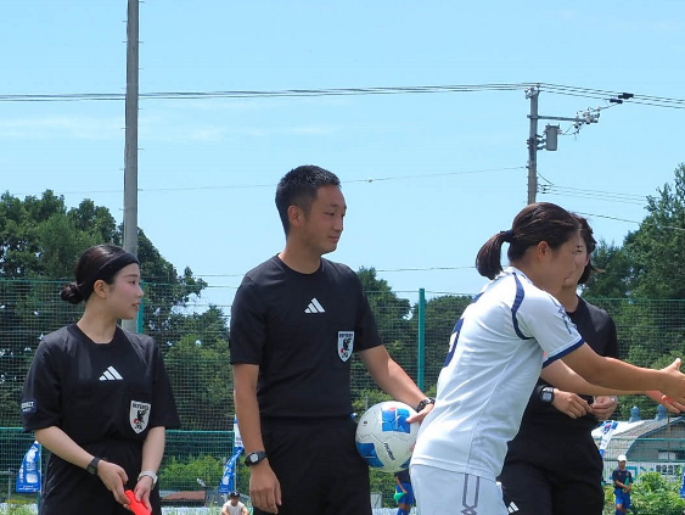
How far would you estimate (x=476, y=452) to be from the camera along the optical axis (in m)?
5.34

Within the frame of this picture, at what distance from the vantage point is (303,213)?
621 cm

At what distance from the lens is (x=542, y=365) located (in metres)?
5.41

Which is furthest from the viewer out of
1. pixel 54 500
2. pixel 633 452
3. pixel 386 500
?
pixel 633 452

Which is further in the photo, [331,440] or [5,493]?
[5,493]

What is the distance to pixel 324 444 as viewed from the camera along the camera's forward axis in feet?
20.1

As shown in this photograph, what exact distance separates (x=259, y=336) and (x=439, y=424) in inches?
39.4

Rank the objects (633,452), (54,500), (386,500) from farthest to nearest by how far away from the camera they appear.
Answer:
(633,452) → (386,500) → (54,500)

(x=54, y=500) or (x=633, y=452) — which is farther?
(x=633, y=452)

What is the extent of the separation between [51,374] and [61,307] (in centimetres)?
2927

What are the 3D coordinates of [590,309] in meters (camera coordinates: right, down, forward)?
(0.98, 0.21, 6.85)

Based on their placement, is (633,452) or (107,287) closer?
(107,287)

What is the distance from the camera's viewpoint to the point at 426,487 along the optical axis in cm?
538

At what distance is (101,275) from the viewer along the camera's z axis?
6096 millimetres

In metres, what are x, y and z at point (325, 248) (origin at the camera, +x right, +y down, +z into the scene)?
(-0.06, -0.03, 6.25)

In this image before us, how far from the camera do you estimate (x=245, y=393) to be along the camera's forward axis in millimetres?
6102

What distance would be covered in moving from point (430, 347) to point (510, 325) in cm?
2758

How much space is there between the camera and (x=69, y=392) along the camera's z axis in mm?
5997

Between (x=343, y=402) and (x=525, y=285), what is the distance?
3.56 ft

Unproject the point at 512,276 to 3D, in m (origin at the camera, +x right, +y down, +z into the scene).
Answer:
(0.54, 0.06, 5.46)

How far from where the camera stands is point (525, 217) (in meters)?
5.58

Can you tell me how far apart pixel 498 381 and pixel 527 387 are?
0.37ft

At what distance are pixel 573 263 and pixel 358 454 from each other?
1056 millimetres
